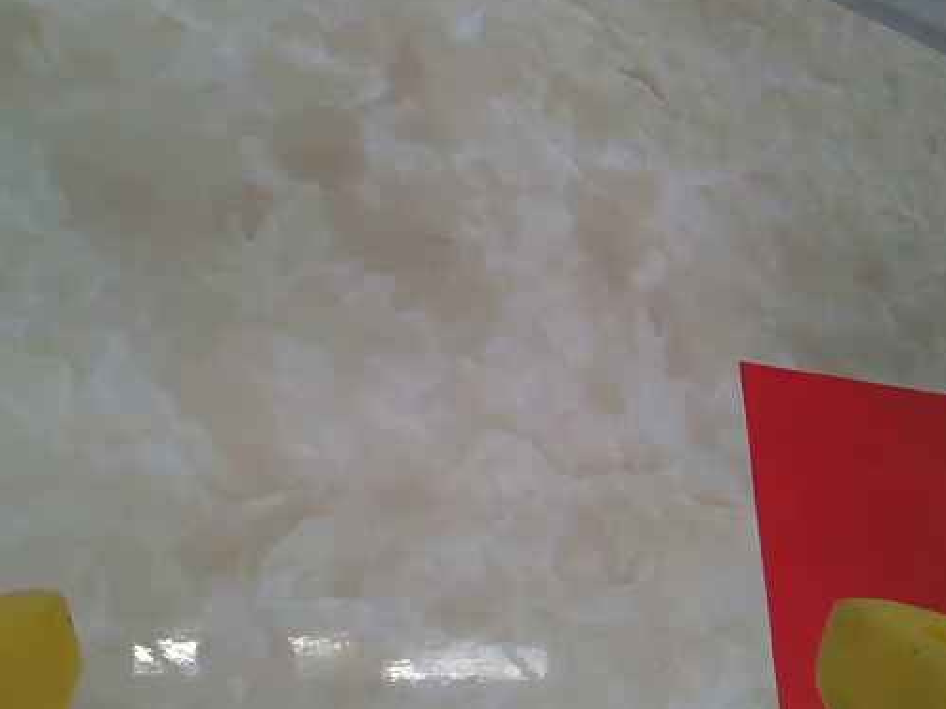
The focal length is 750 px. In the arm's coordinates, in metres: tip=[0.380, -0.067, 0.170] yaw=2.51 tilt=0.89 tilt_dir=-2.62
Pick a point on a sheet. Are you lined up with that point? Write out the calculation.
Sheet: at (876, 525)
Where the gripper would land if it went straight down: (212, 623)
Offset right in the image ≈ 0.298 m
Offset up in the image ≈ 0.045 m
Image right, in the arm's axes = (cos(yaw), sin(yaw)) = (cos(2.51), sin(2.51)) = (-0.807, 0.590)
Image up, in the arm's axes = (-sin(yaw), cos(yaw)) = (-0.590, -0.807)
Move = offset right * image right + offset up * image up = 0.298 * (-0.807, 0.590) + 0.045 * (-0.590, -0.807) = (-0.267, 0.140) m
Goal = tip + move = (0.380, -0.067) + (-0.267, 0.140) = (0.113, 0.073) m
Length of the move = sqrt((-0.267)^2 + 0.140^2) = 0.301 m
Lined up (within 0.02 m)? 0.301 >= 0.02, so no
